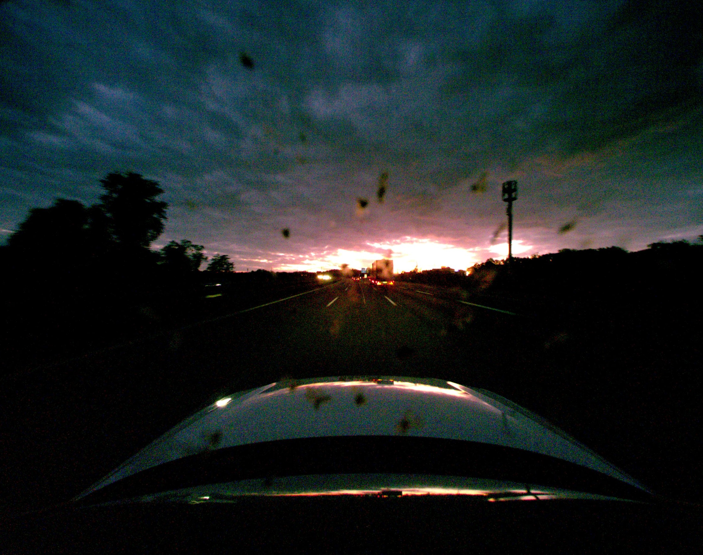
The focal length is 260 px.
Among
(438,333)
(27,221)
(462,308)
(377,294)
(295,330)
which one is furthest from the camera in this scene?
(27,221)

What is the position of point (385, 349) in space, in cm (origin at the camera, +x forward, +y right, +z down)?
(547, 60, 150)

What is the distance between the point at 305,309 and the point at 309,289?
21912 mm

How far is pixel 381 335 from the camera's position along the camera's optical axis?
6874 millimetres

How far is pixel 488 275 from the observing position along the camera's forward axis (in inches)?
1615

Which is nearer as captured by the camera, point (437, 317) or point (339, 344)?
point (339, 344)

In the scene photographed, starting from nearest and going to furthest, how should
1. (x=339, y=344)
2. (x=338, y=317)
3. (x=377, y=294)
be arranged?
(x=339, y=344), (x=338, y=317), (x=377, y=294)

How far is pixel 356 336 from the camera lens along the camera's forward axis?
6797 mm

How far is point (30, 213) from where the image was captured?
5680 cm

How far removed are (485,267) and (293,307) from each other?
37163mm

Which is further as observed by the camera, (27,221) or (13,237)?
(27,221)

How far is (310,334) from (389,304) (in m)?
7.63

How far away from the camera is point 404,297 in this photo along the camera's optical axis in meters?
19.0

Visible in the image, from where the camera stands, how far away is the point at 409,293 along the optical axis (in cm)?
2267

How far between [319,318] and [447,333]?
4771mm

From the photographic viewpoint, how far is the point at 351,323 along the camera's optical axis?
866 centimetres

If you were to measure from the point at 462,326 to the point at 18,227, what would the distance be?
9505 centimetres

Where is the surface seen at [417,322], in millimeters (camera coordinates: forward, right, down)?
(8622, 1990, 1491)

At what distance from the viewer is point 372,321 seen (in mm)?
8940

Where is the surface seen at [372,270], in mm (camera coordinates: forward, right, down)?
(46043, 2866, -1016)

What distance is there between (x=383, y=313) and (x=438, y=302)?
485 cm

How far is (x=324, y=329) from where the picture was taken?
7751 mm

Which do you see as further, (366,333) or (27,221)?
(27,221)
